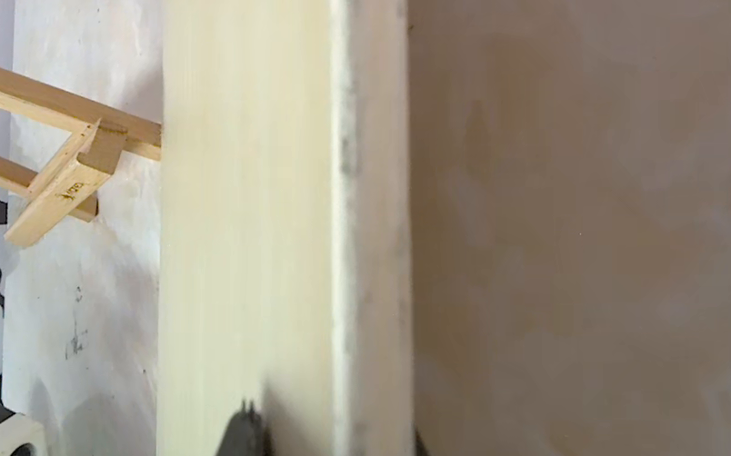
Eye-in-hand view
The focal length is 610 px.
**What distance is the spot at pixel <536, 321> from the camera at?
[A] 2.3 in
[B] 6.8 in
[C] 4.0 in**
B

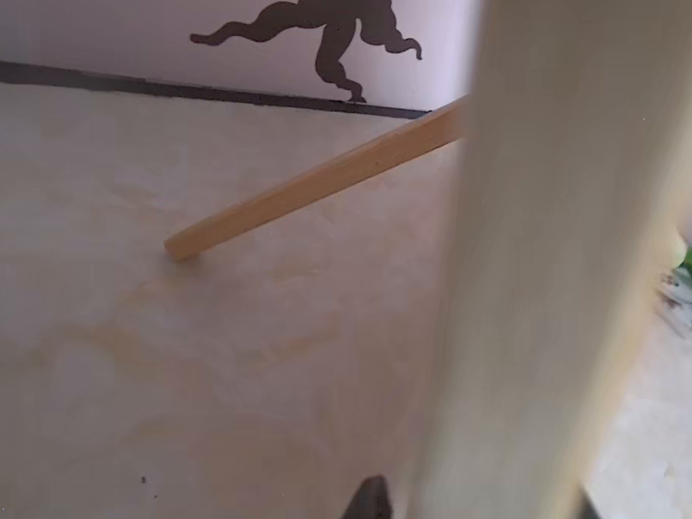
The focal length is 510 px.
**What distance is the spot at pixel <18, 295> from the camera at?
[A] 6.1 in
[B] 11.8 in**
B

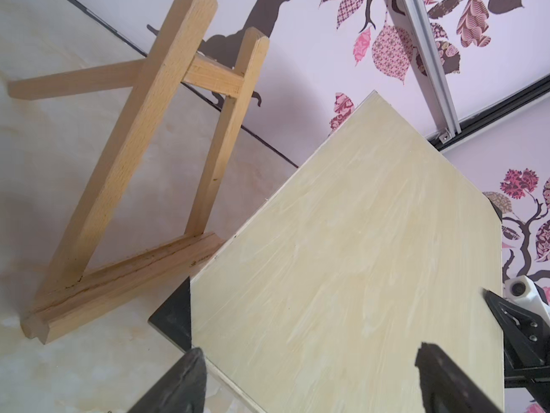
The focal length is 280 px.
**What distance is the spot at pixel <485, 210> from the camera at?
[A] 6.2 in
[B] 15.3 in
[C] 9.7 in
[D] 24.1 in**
B

